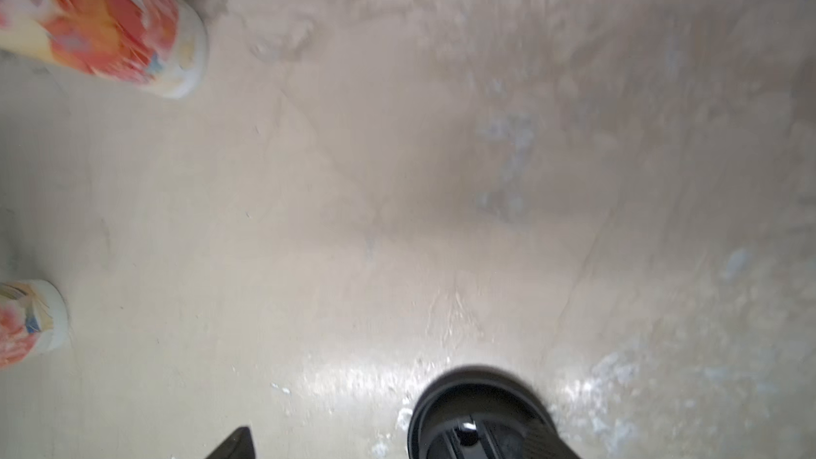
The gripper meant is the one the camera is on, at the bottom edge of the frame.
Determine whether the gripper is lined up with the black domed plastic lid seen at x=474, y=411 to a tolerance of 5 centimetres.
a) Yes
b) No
b
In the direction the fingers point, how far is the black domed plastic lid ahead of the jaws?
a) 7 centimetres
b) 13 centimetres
a
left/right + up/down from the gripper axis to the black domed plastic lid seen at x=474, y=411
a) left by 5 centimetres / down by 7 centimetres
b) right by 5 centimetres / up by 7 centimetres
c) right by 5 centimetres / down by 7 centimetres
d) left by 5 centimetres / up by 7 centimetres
c
